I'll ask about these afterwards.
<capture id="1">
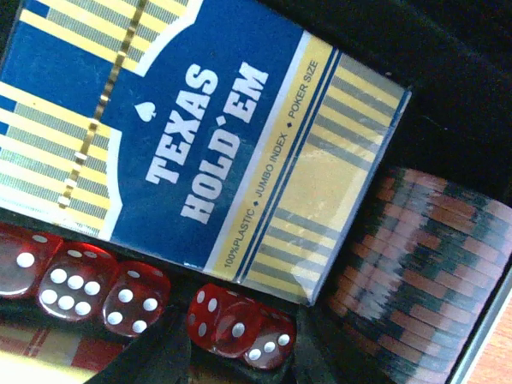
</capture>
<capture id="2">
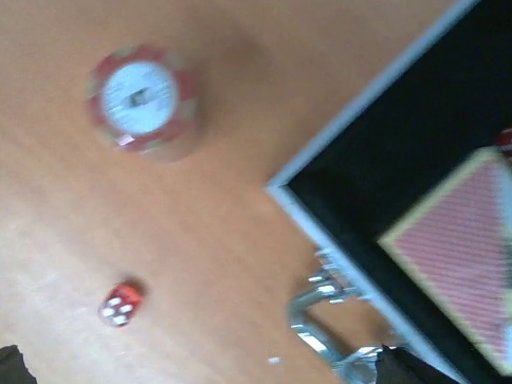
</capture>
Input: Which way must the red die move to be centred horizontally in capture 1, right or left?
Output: right
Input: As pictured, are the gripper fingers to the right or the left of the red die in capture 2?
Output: right
